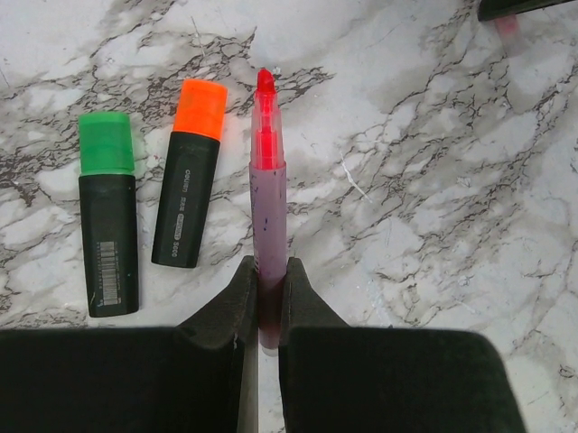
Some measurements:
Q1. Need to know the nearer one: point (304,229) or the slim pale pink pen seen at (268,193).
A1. the slim pale pink pen seen at (268,193)

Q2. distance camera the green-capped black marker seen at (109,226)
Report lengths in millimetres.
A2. 181 millimeters

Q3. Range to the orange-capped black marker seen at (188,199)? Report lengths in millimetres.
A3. 192 millimeters

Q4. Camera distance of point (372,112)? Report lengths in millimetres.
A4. 238 millimeters

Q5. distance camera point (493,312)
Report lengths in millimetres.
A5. 240 millimeters

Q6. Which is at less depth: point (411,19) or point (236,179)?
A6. point (236,179)

